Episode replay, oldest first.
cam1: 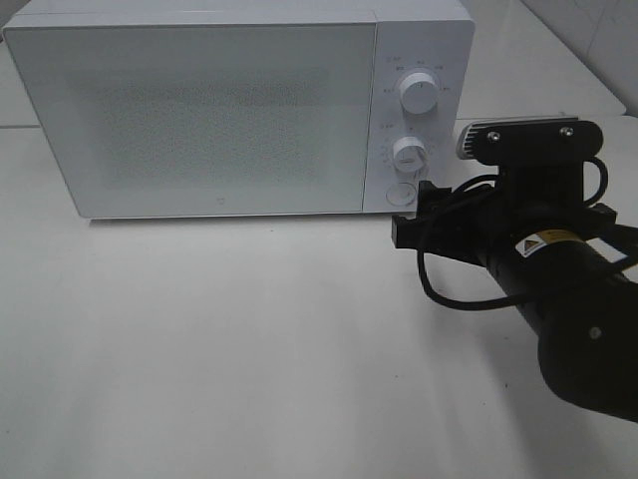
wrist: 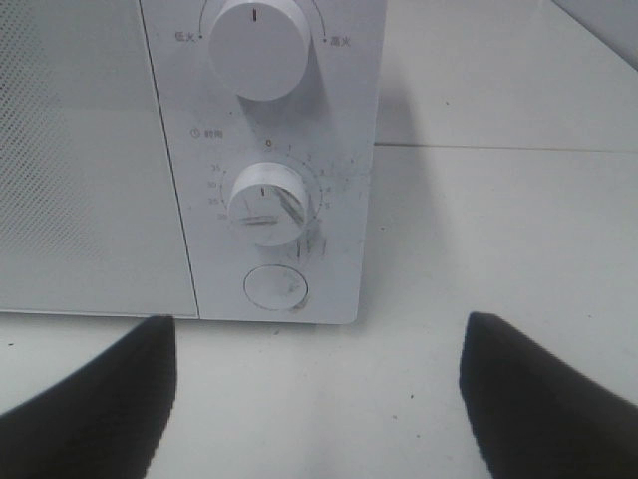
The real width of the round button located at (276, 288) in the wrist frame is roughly 35 millimetres.
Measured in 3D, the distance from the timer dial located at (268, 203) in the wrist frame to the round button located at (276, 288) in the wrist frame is 71 millimetres.
